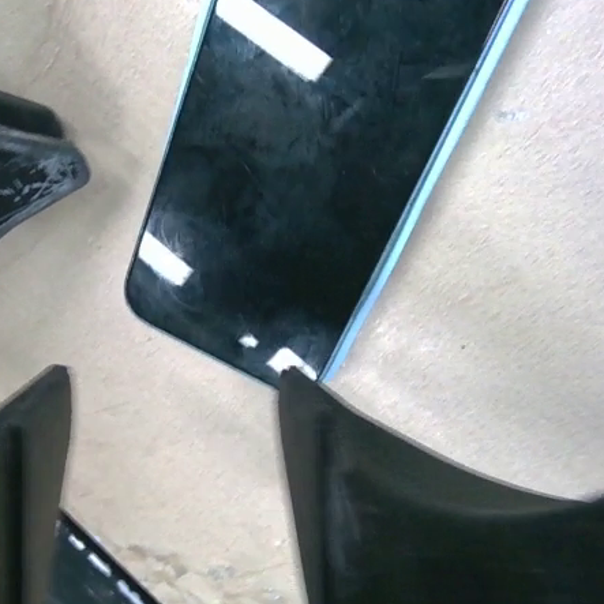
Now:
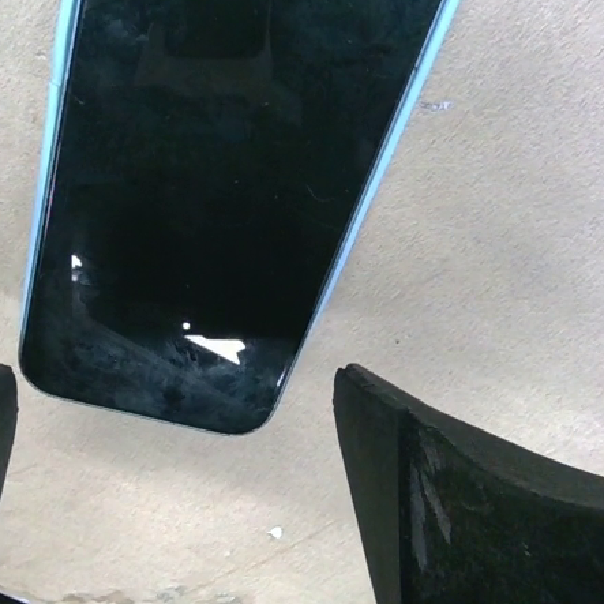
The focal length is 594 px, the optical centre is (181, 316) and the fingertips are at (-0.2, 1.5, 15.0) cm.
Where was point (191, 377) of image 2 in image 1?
[256, 328]
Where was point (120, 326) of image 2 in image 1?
[205, 270]
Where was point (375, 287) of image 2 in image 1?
[444, 285]
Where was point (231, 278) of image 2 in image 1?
[299, 242]
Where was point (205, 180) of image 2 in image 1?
[287, 153]
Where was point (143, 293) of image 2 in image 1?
[227, 245]
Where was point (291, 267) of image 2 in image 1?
[352, 240]
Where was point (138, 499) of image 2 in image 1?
[206, 460]
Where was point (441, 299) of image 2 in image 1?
[510, 309]
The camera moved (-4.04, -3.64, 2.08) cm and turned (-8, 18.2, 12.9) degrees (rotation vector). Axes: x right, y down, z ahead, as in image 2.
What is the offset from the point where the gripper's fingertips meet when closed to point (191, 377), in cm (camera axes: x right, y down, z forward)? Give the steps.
Match in image 1: (256, 328)
Lens distortion: small
With the camera's turn undone = (256, 328) rotated by (8, -18.2, -12.9) degrees = (58, 249)
Disparity in x = 58 - 191 = -133 px
Pixels from centre = 58 - 181 = -123 px
Depth = (focal length * move right - pixels from centre * move ahead) / disparity = (594 * (-4.04) - (-123) * 2.08) / (-133) = (-2399.76 - (-255.84)) / (-133) = -2143.92 / (-133) = 16.1 cm
Right of the camera = (x - centre x) * depth / focal length = (191 - 181) * 16.1 / 594 = 0.3 cm
Down from the camera = (y - centre y) * depth / focal length = (377 - 316) * 16.1 / 594 = 1.7 cm
Offset = (right, down, depth) - fingertips = (0.3, 1.7, 16.1) - (-0.2, 1.5, 15.0) = (0.5, 0.2, 1.1) cm
Between the fingers? maybe
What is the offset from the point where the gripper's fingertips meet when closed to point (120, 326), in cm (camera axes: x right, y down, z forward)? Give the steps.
Match in image 1: (205, 270)
Lens distortion: small
With the camera's turn undone = (205, 270) rotated by (8, -18.2, -12.9) degrees = (-10, 199)
Disparity in x = -10 - 120 = -130 px
Pixels from centre = -10 - 181 = -191 px
Depth = (focal length * move right - pixels from centre * move ahead) / disparity = (594 * (-4.04) - (-191) * 2.08) / (-130) = (-2399.76 - (-397.28)) / (-130) = -2002.48 / (-130) = 15.4 cm
Right of the camera = (x - centre x) * depth / focal length = (120 - 181) * 15.4 / 594 = -1.6 cm
Down from the camera = (y - centre y) * depth / focal length = (326 - 316) * 15.4 / 594 = 0.3 cm
Offset = (right, down, depth) - fingertips = (-1.6, 0.3, 15.4) - (-0.2, 1.5, 15.0) = (-1.4, -1.2, 0.4) cm
Between the fingers? maybe
